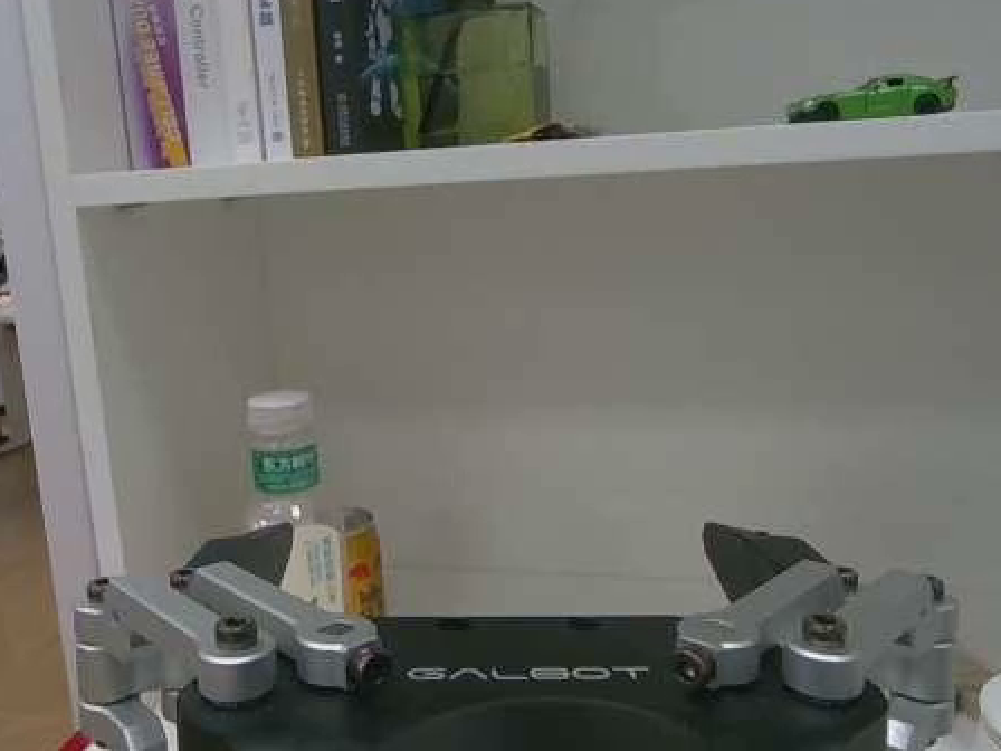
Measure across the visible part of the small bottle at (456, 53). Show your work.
True size ≈ 9.5 cm
Edges: (399, 57), (546, 47)
Size in pixels = √((546 - 399)² + (57 - 47)²) = 147 px
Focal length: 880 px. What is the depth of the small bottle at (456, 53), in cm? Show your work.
Distance from the camera = focal length · true size / size in pixels = 880 · 9.5 / 147 = 56.9 cm
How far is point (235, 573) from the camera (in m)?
0.169
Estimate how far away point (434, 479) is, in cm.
75.1
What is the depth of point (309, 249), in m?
0.739
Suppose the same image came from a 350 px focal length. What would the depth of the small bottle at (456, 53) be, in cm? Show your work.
Distance from the camera = focal length · true size / size in pixels = 350 · 9.5 / 147 = 22.6 cm
